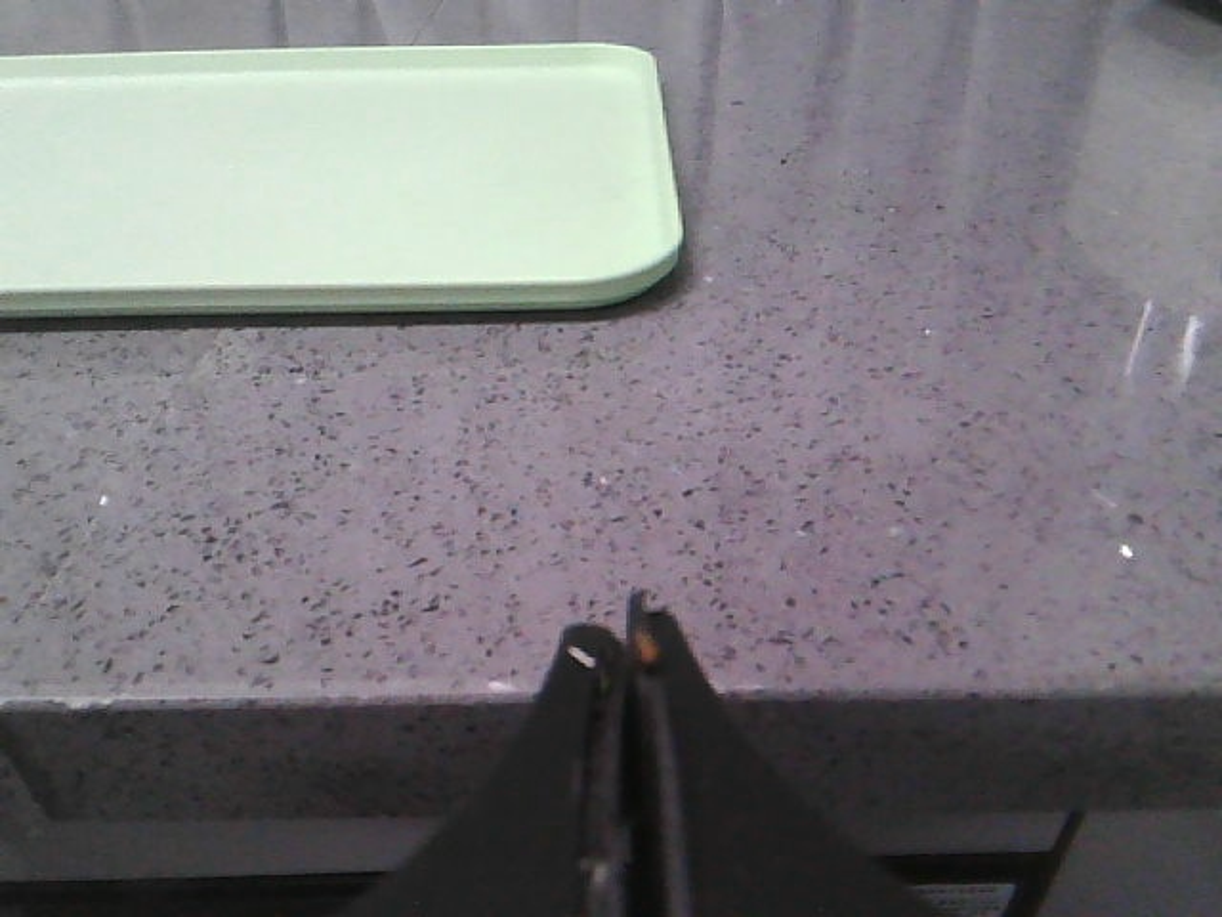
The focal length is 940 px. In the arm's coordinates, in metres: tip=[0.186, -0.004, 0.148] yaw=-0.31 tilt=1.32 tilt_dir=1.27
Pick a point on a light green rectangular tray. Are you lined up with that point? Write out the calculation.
Light green rectangular tray: at (325, 180)
Going straight down, the gripper lands at: (645, 894)
Error right in the image ≈ -0.111 m
Error up in the image ≈ 0.275 m
Image right, in the arm's axes = (cos(yaw), sin(yaw)) = (cos(-0.31), sin(-0.31)) = (0.952, -0.305)
Image up, in the arm's axes = (-sin(yaw), cos(yaw)) = (0.305, 0.952)
Move = error right × image right + error up × image up = -0.111 × (0.952, -0.305) + 0.275 × (0.305, 0.952) = (-0.022, 0.296) m
Goal = tip + move = (0.186, -0.004) + (-0.022, 0.296) = (0.164, 0.292) m
Length of the move = √((-0.022)² + 0.296²) = 0.297 m
Lined up (within 0.02 m)? 0.297 ≥ 0.02, so no
